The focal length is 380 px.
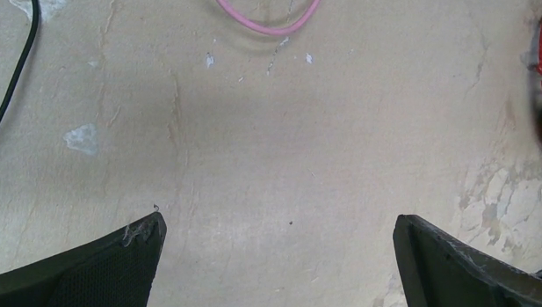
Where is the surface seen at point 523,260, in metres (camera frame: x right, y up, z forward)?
(0.296, -0.125, 0.410)

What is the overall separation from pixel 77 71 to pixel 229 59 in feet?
0.281

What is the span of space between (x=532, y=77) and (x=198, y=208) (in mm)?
372

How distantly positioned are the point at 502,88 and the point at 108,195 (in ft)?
1.200

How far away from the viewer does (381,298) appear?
323mm

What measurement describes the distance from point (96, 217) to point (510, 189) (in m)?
0.393

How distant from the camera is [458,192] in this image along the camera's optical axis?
0.350 metres

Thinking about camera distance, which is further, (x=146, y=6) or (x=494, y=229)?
(x=494, y=229)

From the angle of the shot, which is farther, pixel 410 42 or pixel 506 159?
pixel 506 159

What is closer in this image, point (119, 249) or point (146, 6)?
point (119, 249)

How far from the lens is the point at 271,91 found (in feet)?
0.852

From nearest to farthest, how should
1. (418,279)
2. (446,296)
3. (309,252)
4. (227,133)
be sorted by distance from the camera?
(446,296)
(418,279)
(227,133)
(309,252)

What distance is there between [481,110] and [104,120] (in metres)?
0.327

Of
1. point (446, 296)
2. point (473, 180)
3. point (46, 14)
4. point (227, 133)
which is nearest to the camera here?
point (446, 296)

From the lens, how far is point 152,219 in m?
0.142

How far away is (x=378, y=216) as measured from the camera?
0.311 m

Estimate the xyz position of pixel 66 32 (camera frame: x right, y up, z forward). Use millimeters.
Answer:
(-107, 64, 209)

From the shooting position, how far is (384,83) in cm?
29.8

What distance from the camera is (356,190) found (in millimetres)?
298

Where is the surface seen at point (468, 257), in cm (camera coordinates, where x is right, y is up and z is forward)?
(5.3, -2.8, 9.5)

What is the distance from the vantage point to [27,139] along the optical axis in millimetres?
208

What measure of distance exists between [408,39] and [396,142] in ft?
0.281

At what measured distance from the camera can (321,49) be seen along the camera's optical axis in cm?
27.2
